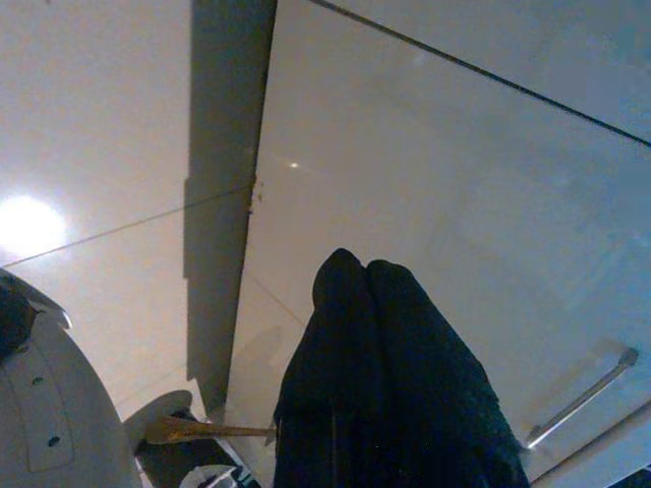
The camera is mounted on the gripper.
Please report the distance between the lens and the surface at (39, 456). (Unit: centimetres) Format: JSON
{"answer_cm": 24}
what depth is the surface at (391, 342) at
(Unit: centimetres) Format: JSON
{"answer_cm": 7}
How far away from the viewer does the surface at (116, 140) sit (centimetres)? Format: JSON
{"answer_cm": 63}
Who's closer to the camera, the surface at (464, 414) or the surface at (80, 35)? Format: JSON
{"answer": "surface at (464, 414)"}
Of the surface at (11, 365) and the surface at (447, 62), which lies nearer to the camera? Format: JSON
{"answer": "surface at (11, 365)"}
Estimate how far the surface at (447, 62) lies from the surface at (464, 414) in the physical scene. (Unit: centimetres) Format: JSON
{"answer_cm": 52}
